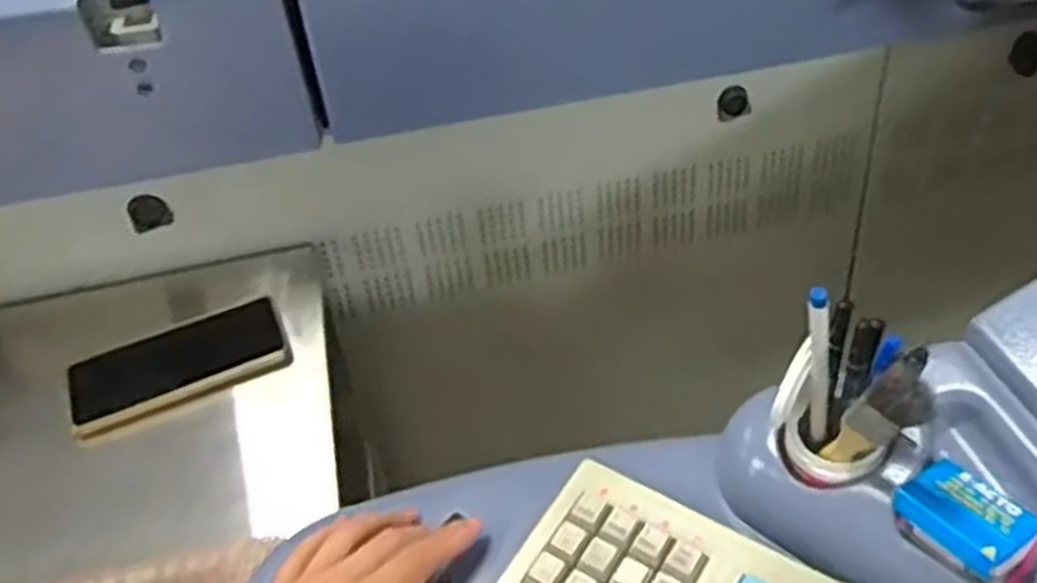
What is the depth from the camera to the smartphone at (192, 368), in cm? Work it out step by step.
Opposite edges: (69, 405), (284, 328)
True span across the line of sight: about 18.3 cm
Apparent span = sqrt((284 - 69)^2 + (405 - 328)^2) = 228 px
Focal length: about 980 px
Depth = focal length * true span / apparent span = 980 * 18.3 / 228 = 78.7 cm
